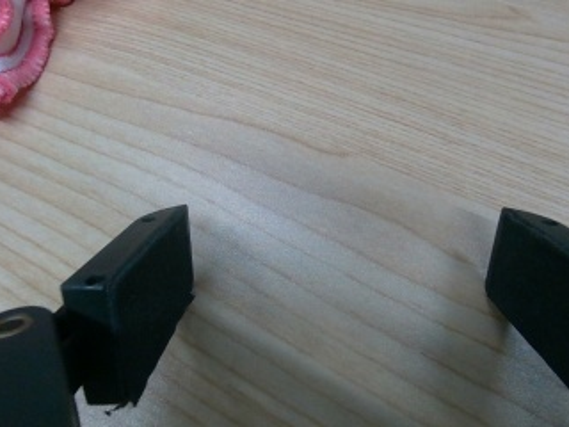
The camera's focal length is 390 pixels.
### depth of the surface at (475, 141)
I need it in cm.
12.1

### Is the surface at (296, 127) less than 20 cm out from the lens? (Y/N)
Y

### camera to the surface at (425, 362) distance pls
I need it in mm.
91

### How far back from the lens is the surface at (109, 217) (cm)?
11.3

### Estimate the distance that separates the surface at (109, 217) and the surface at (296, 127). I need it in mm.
63

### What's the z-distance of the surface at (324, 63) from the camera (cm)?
14.0

